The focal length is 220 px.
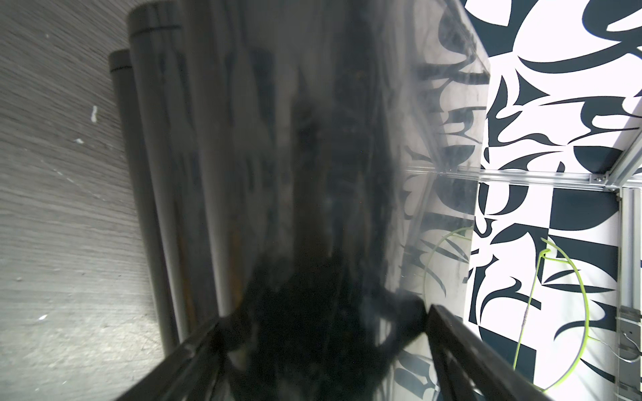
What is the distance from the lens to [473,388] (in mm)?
62

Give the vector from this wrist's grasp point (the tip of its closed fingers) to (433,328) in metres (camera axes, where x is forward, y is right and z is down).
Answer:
(-0.010, 0.040, -0.002)

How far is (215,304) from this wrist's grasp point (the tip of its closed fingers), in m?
0.050

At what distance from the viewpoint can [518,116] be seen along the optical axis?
0.581 m

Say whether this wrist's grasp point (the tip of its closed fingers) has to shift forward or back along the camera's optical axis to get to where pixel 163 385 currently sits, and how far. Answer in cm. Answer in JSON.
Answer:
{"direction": "back", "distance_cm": 3.3}

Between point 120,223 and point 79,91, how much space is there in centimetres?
7.9

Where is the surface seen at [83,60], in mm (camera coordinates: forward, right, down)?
(134, -145, -74)

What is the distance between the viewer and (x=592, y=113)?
51.2 centimetres

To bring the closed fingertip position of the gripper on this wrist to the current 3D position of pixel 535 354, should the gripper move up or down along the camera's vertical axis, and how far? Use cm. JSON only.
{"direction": "down", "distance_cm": 36.6}

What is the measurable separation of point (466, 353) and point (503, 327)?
84.3cm

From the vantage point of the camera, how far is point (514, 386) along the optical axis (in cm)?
5.6

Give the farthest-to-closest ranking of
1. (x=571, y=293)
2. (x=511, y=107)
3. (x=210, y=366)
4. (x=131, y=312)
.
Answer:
(x=571, y=293) → (x=511, y=107) → (x=131, y=312) → (x=210, y=366)

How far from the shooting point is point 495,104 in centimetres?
57.1

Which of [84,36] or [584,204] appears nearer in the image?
[84,36]

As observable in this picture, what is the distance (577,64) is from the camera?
43.2cm

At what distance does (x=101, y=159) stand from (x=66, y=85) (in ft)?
0.135

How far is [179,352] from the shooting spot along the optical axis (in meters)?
0.071

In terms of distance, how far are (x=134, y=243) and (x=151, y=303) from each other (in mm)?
47

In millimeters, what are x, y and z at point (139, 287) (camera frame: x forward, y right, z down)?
(166, -139, 66)

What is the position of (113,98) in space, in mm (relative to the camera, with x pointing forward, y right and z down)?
(145, -138, -57)

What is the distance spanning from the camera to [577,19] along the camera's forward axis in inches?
14.59

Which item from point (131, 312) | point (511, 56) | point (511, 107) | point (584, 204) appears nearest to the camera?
point (131, 312)

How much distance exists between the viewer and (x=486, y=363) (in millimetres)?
63

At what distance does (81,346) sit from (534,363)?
0.926 m

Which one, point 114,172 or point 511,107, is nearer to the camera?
point 114,172

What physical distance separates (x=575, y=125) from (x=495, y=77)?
0.256 meters
